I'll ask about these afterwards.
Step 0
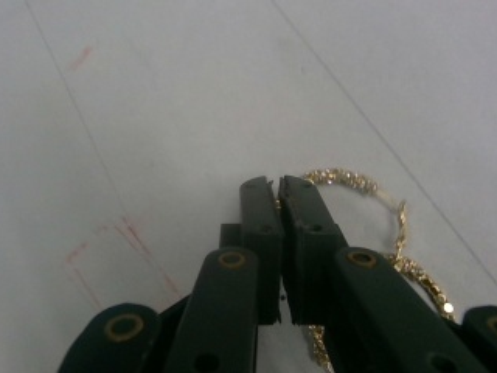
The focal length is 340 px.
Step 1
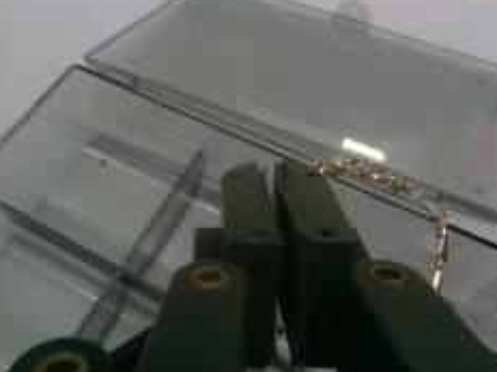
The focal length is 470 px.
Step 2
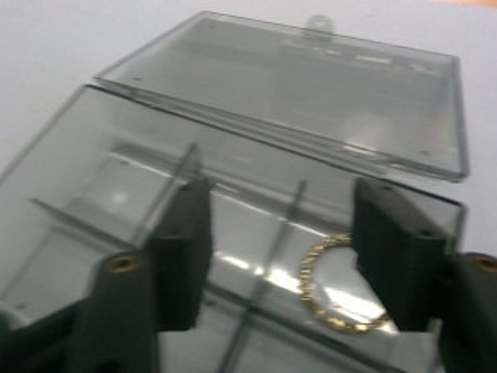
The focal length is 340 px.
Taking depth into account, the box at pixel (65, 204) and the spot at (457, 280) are 0.187 m apart.
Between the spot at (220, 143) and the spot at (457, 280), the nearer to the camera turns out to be the spot at (457, 280).
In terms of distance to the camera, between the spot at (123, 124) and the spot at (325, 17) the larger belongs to the spot at (325, 17).
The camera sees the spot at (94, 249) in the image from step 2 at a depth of 0.176 m.
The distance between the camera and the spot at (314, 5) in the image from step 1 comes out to 0.280 m.
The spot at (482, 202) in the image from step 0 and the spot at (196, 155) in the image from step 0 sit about 0.097 m from each other.
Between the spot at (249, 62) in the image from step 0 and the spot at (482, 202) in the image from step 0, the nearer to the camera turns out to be the spot at (482, 202) in the image from step 0.
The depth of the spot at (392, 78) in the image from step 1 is 0.249 m.
